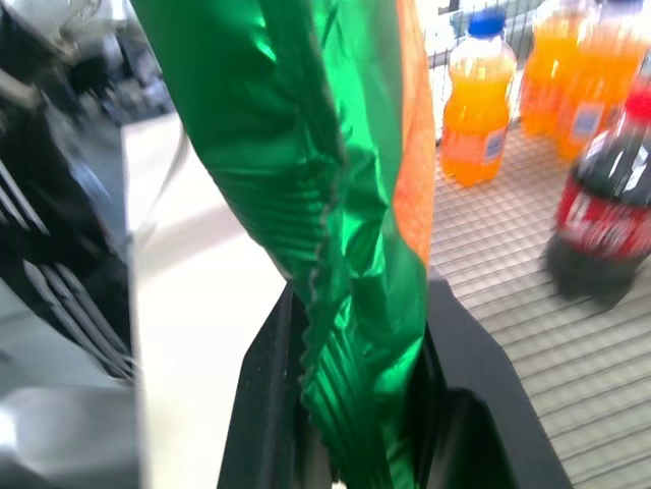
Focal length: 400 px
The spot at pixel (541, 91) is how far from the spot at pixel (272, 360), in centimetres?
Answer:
About 46.1 centimetres
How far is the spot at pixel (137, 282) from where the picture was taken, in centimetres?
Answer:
About 39.4 centimetres
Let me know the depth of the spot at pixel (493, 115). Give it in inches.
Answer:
About 14.0 inches
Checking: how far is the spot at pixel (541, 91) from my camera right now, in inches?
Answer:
About 16.3 inches
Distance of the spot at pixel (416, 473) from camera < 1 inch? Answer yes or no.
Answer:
No
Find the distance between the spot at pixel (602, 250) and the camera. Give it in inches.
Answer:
About 9.9 inches
